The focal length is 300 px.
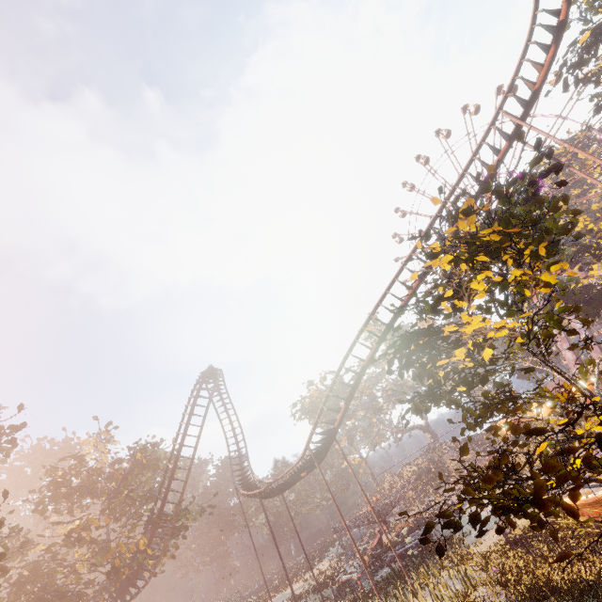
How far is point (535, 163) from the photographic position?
482 centimetres

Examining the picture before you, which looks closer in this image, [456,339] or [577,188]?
[456,339]

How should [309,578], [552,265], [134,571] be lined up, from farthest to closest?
[309,578] → [134,571] → [552,265]

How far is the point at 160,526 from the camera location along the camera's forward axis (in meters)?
25.4

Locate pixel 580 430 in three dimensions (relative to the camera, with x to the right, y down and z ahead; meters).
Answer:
(3.20, 1.48, 3.45)

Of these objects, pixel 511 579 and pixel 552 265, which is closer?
pixel 552 265

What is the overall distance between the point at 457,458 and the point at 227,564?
60.8 metres

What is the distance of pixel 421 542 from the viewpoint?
13.6ft

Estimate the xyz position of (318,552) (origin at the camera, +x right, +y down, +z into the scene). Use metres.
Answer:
(2.82, 40.75, 48.75)

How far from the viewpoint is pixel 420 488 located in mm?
50656

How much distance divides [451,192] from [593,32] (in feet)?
87.7

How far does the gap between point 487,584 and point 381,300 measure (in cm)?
1329

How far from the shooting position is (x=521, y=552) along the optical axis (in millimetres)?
15359

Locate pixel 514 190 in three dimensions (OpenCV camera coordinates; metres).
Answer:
(3.12, -1.61, 4.38)

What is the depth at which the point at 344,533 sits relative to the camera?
51.2 meters

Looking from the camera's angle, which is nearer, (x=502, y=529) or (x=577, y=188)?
(x=502, y=529)

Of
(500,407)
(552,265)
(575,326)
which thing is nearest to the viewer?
(552,265)

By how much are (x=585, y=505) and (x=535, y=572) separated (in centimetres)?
361

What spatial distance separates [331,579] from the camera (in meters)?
28.7

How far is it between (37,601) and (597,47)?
65.1 metres

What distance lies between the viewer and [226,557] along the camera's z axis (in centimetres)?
7338

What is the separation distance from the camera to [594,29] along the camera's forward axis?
26.8 metres

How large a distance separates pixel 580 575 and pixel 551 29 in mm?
24523
